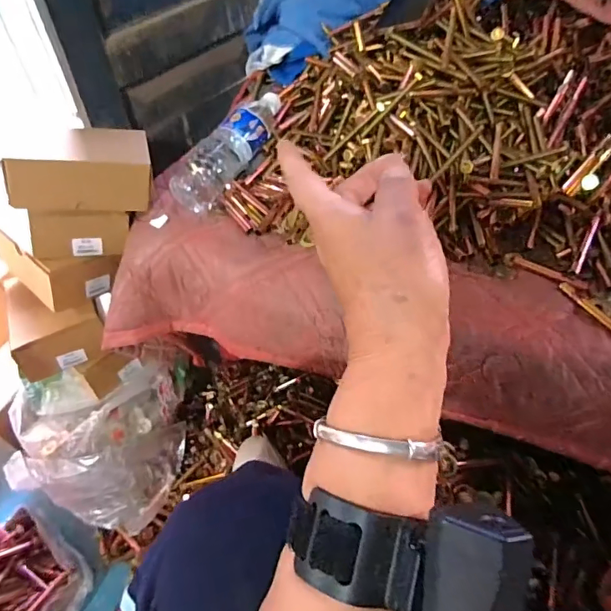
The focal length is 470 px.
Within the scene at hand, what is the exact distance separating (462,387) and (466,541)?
373 mm

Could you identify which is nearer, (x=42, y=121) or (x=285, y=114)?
(x=285, y=114)

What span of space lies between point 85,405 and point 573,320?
0.70 meters

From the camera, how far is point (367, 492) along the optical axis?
21.1 centimetres

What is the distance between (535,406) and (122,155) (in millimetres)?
594

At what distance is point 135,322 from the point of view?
66.7 centimetres

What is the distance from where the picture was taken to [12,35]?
1.30 metres

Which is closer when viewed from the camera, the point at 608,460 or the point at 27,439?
the point at 608,460

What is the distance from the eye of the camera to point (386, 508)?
0.21 m

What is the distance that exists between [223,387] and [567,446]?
1.809 ft

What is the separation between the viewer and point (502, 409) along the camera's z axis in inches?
21.10

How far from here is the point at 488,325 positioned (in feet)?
1.73

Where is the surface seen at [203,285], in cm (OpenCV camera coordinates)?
(-13.5, -2.8, 60.5)

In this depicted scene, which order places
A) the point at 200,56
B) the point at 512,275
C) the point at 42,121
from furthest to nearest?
the point at 42,121
the point at 200,56
the point at 512,275

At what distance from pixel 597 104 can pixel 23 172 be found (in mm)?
719

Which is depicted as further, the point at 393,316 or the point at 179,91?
the point at 179,91

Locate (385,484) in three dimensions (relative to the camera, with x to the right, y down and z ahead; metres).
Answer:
(0.033, 0.075, 0.212)

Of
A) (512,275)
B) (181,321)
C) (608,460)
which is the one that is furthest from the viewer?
(181,321)

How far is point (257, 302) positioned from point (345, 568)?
1.368ft

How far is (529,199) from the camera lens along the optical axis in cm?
56.5

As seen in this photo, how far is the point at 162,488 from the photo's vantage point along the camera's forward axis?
0.82 meters

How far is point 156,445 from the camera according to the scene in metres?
0.79

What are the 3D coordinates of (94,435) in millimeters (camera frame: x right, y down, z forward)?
(-334, 201, 743)
